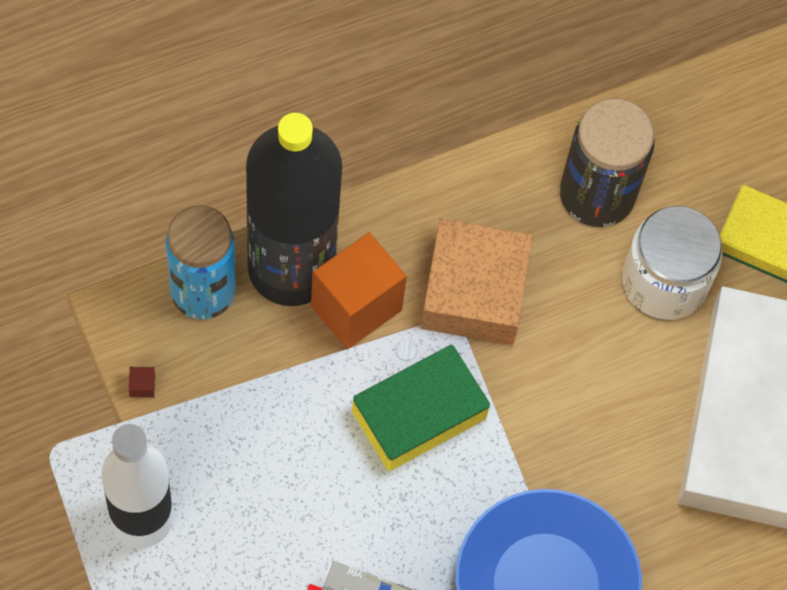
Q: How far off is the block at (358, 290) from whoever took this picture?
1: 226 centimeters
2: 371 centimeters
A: 1
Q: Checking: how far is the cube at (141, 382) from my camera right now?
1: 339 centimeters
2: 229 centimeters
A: 2
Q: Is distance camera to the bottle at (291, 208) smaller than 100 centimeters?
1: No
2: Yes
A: 1
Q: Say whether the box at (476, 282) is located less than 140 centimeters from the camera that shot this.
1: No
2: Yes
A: 1
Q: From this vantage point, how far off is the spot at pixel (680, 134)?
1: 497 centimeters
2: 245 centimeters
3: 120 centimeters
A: 2
